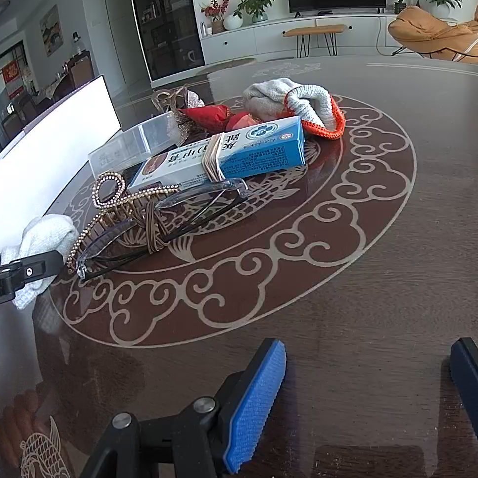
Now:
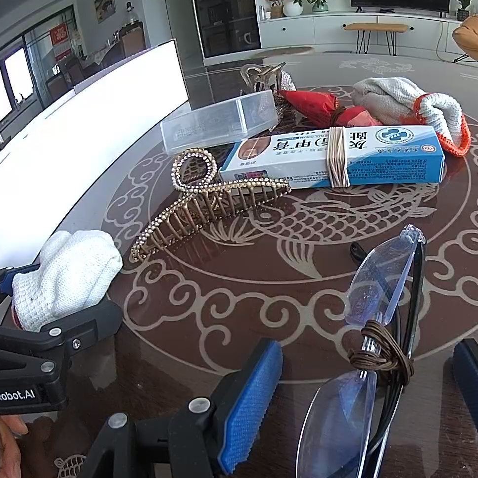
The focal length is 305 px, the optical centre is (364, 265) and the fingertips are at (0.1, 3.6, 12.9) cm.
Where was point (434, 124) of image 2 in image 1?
[301, 114]
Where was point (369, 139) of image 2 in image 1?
[240, 139]
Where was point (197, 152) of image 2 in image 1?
[110, 175]
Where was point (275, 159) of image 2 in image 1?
[167, 170]
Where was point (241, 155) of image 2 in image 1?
[144, 172]
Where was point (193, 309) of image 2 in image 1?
[107, 300]
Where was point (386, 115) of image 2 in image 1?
[266, 114]
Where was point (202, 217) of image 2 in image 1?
[116, 227]
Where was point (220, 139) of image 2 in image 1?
[133, 160]
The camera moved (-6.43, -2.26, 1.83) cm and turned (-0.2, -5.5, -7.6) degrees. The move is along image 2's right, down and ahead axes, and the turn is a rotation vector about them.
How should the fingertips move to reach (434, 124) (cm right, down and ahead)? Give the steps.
In image 1: (301, 114)
Lens distortion: too large to triangulate
Depth by eye ≈ 20.4 cm
Right of the camera ≈ 5.2 cm
Down from the camera ≈ -10.4 cm
From the fingertips = (right, down, depth) − fingertips = (5.2, -10.4, 20.4) − (0.1, 3.6, 12.9) = (5.1, -14.0, 7.5) cm
Between the fingers? no
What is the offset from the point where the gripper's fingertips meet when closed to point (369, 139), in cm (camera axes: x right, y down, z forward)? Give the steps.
In image 1: (240, 139)
Lens distortion: too large to triangulate
Depth by eye ≈ 19.4 cm
Right of the camera ≈ 0.4 cm
Down from the camera ≈ -8.5 cm
From the fingertips = (right, down, depth) − fingertips = (0.4, -8.5, 19.4) − (0.1, 3.6, 12.9) = (0.3, -12.1, 6.5) cm
Between the fingers? no
